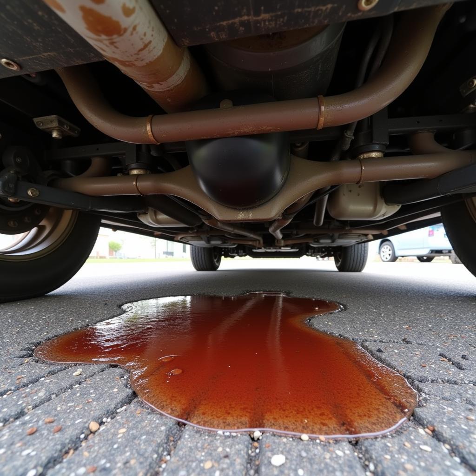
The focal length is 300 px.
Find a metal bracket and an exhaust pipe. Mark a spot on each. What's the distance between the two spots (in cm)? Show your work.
Metal bracket: at (56, 126), depth: about 81.2 cm
Exhaust pipe: at (277, 111), depth: about 68.2 cm
Gap in the image plane: about 57.6 cm
Depth gap = 81.2 - 68.2 = 13.0 cm
Total distance = sqrt(gap in the image plane^2 + depth gap^2) = sqrt(57.6^2 + 13.0^2) = 59.0 cm
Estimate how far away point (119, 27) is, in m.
0.554
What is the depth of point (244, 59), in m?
0.666
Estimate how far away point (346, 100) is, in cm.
68.5
